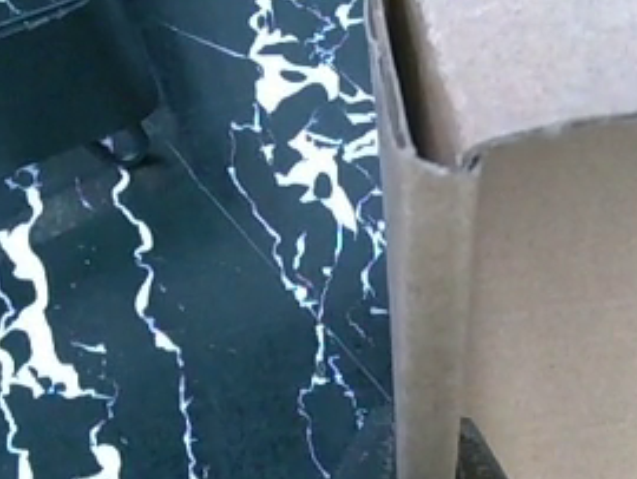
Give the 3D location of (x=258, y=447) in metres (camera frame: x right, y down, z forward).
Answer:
(-0.017, 0.060, 0.266)

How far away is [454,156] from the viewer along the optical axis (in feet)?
0.23

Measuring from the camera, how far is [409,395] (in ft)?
0.27

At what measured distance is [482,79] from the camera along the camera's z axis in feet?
0.25

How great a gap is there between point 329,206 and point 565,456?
14.2 cm

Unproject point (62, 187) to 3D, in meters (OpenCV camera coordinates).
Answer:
(-0.082, -0.016, 0.315)

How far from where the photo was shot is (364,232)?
28.7 cm

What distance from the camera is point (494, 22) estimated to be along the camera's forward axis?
8.3cm

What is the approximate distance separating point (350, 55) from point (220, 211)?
0.07 m

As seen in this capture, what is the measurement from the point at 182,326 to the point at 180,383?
0.02 m

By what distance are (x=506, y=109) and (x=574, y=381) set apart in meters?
0.10

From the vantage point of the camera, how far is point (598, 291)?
0.15 metres

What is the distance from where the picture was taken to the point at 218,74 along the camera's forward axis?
32.2 centimetres

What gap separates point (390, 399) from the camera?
0.26m

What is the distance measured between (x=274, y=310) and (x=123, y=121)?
73 millimetres

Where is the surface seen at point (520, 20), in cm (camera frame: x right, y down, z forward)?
(1.8, -2.0, 8.2)

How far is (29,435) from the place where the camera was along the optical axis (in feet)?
0.93

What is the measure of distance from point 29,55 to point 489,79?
0.21 m
